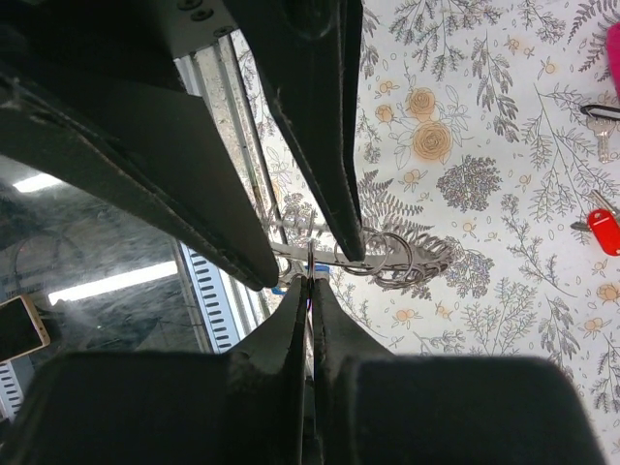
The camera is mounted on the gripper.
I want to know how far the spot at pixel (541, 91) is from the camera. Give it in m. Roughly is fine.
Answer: About 0.37 metres.
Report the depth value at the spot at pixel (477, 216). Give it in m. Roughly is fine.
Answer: About 0.40 metres.
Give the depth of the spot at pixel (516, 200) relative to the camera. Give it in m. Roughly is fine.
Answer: Roughly 0.39 metres from the viewpoint.
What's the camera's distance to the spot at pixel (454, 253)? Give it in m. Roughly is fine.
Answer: About 0.41 metres.
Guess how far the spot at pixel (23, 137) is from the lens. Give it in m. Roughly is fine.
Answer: It's roughly 0.07 metres from the lens.
